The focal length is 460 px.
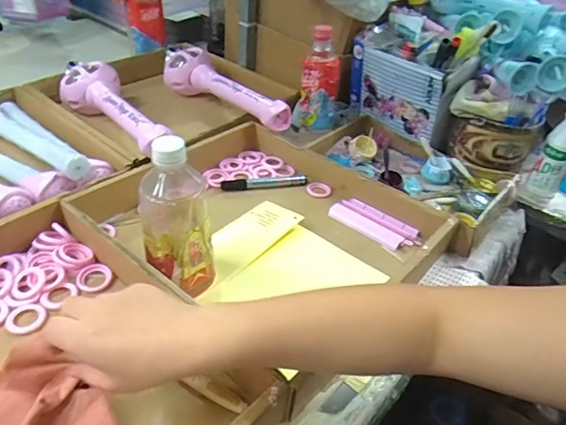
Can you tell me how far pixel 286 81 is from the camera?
925mm

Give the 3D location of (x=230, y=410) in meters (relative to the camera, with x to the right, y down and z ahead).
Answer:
(-0.047, 0.179, 0.413)

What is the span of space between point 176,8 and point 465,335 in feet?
3.691

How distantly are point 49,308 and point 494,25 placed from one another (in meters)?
0.691

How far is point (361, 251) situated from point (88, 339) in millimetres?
378

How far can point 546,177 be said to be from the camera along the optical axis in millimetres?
741

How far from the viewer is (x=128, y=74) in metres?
0.928

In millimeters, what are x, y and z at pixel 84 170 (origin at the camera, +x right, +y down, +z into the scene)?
(-261, -55, 599)

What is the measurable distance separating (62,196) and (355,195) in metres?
0.408

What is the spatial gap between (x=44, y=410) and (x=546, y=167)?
75.5 centimetres

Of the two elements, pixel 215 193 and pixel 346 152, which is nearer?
pixel 215 193

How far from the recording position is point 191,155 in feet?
2.365

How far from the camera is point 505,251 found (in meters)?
0.665

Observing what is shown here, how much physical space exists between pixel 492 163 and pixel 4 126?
0.771m

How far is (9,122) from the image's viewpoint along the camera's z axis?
712 millimetres

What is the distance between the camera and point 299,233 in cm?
61.2

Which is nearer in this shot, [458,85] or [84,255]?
[84,255]

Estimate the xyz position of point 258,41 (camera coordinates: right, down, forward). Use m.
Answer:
(-0.048, -0.344, 0.919)

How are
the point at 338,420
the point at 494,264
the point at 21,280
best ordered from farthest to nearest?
the point at 494,264
the point at 21,280
the point at 338,420

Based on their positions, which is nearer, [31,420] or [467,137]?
[31,420]

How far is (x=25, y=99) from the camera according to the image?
2.534 ft

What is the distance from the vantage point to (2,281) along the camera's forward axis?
1.645ft

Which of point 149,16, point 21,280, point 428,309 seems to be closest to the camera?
point 428,309
